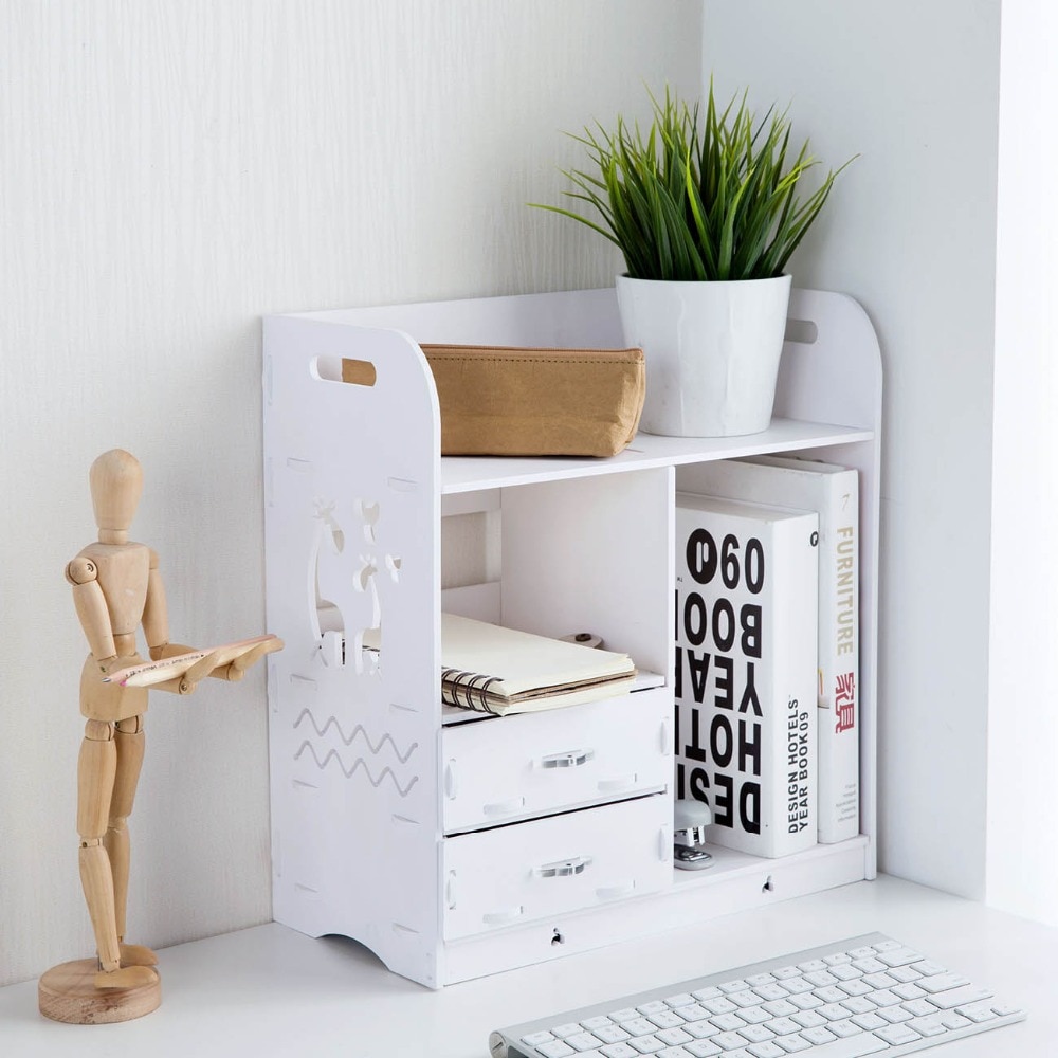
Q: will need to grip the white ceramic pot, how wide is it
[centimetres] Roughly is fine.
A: 12 centimetres
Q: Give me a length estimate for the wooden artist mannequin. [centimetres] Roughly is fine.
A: 36 centimetres
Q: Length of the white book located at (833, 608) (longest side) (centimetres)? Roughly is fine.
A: 28 centimetres
